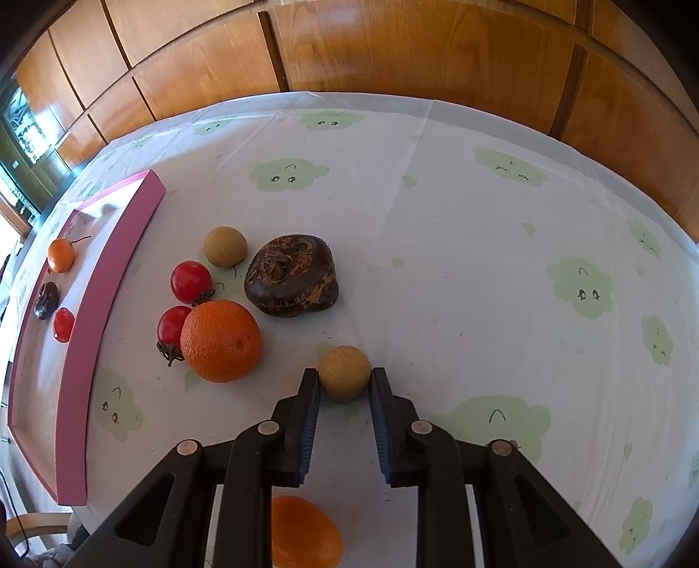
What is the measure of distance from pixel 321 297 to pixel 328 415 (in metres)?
0.056

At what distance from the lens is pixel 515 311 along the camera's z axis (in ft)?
0.419

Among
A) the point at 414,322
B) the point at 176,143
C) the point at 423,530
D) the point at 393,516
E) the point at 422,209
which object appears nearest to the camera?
the point at 423,530

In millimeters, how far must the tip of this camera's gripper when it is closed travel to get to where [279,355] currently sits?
35

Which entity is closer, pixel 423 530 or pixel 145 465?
pixel 423 530

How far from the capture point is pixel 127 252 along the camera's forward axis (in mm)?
168

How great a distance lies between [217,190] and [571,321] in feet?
0.920

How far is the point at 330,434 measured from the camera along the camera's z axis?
0.113 m

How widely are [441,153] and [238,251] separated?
17.6 cm

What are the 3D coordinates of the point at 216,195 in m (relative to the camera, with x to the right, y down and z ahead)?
(-0.106, -0.091, 0.193)

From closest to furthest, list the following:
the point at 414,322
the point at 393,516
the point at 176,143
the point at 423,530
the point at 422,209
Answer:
1. the point at 423,530
2. the point at 393,516
3. the point at 414,322
4. the point at 422,209
5. the point at 176,143

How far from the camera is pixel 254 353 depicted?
116 mm

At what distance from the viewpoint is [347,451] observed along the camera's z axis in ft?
0.356

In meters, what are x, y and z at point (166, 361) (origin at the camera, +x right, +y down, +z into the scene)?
(-0.108, 0.034, 0.135)

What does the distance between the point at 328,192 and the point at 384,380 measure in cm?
13.6

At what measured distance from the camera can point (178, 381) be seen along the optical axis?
0.423 ft

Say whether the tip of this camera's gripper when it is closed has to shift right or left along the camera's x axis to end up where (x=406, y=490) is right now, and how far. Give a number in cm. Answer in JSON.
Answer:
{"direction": "right", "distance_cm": 2.7}

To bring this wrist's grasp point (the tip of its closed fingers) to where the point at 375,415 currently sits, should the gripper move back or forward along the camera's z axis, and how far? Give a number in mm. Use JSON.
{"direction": "back", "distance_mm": 27}

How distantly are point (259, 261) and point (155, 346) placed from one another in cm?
9.2

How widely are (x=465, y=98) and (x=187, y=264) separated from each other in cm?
34.6

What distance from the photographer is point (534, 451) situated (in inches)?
3.73

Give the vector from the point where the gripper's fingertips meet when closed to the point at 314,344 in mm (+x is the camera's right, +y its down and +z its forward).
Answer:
(-16, -17, 3)

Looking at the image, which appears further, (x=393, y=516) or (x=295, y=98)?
(x=295, y=98)

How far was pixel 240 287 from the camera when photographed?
152 millimetres

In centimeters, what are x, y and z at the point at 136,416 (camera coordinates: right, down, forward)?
(-12.9, 7.0, 12.0)

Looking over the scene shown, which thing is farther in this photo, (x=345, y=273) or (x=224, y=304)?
(x=345, y=273)

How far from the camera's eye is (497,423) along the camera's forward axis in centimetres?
10.5
